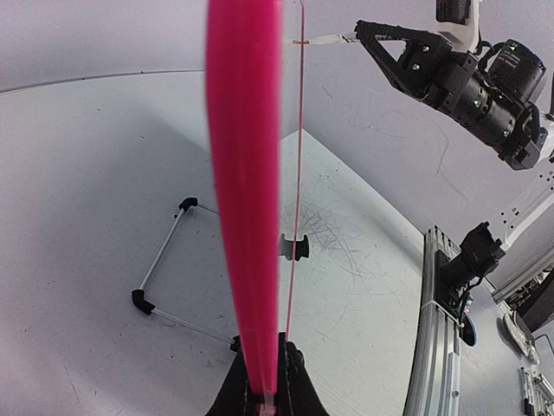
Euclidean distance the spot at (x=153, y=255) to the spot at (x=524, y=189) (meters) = 0.803
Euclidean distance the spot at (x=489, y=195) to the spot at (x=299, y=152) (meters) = 0.500
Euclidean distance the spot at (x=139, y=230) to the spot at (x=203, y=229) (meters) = 0.078
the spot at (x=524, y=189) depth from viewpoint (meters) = 0.545
